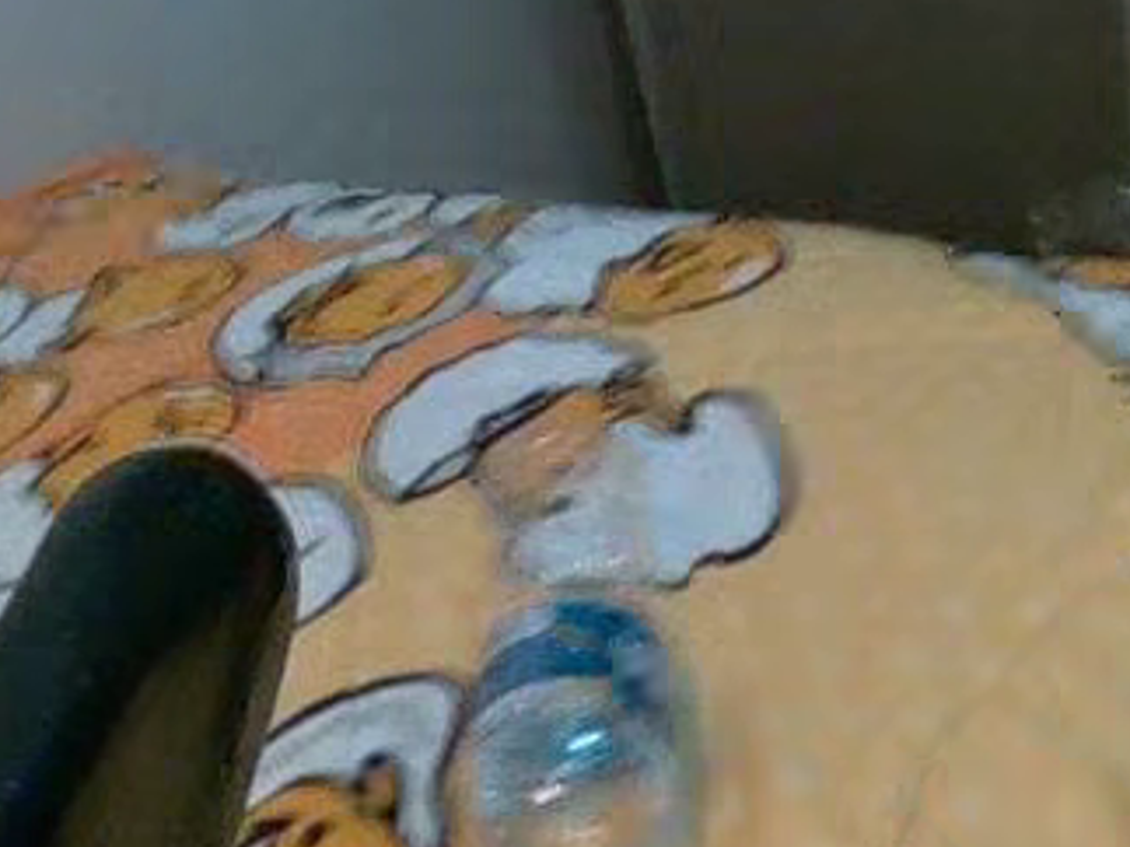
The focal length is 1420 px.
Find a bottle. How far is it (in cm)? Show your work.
Pixel: (585, 785)
Edge pixels: (467, 803), (701, 803)
Apparent size = 701 − 467 = 234 px
Physical size ≈ 6.7 cm
Distance = focal length × physical size / apparent size = 1420 × 6.7 / 234 = 40.7 cm
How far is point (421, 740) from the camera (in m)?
0.450
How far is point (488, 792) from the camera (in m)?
0.403
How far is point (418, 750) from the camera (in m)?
0.445
